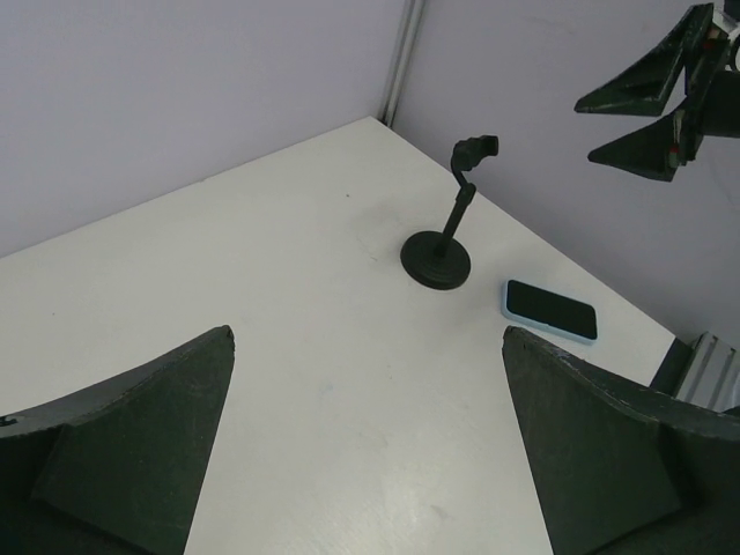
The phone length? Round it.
15 centimetres

